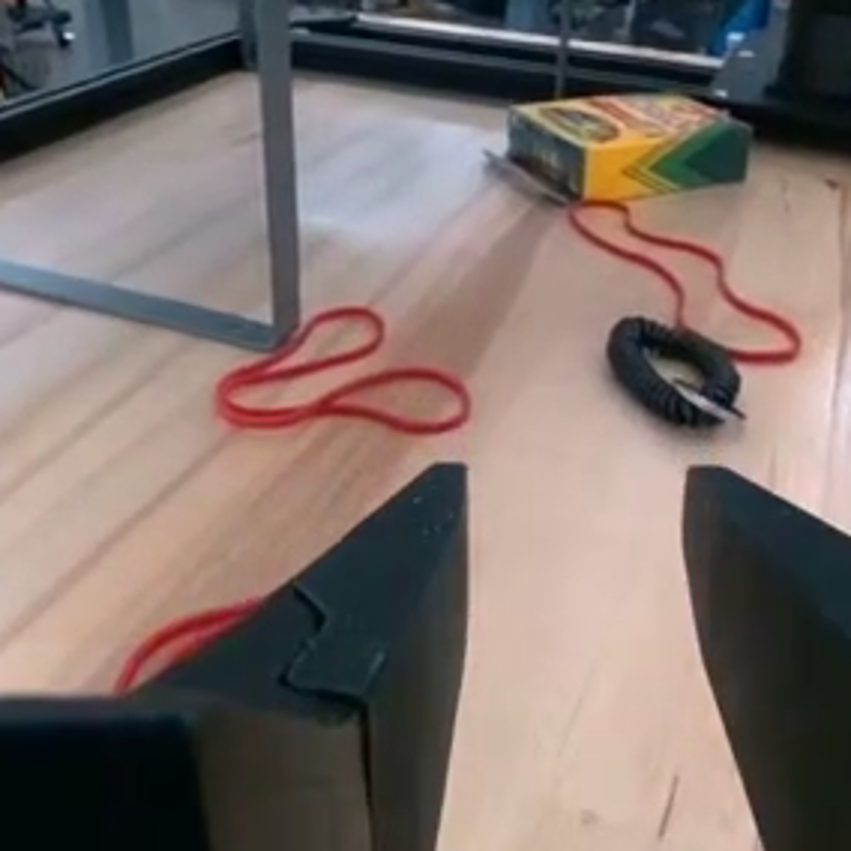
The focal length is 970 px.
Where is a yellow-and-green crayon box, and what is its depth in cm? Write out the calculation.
Location: (609, 145)
Edges: (510, 148), (747, 148)
Apparent size = 747 - 510 = 237 px
Actual size ≈ 11.6 cm
Distance from the camera = focal length · actual size / apparent size = 970 · 11.6 / 237 = 47.5 cm
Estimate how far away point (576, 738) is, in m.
0.194
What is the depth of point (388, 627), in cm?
6.9
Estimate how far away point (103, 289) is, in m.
0.348
